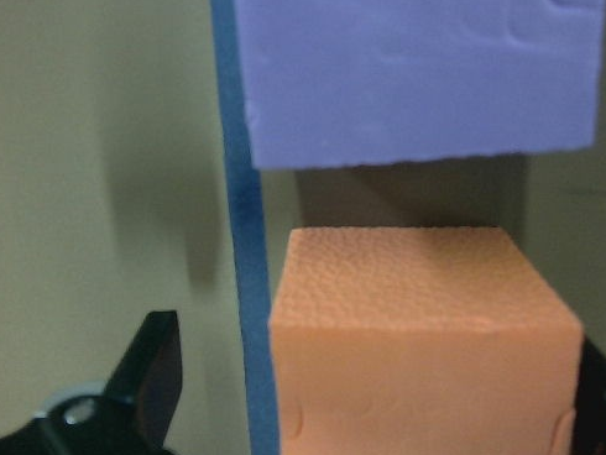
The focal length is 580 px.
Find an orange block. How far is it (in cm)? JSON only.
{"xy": [427, 350], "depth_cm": 10.9}
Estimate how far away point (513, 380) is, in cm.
10.9
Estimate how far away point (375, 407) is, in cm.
11.2
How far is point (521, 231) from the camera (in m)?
0.157
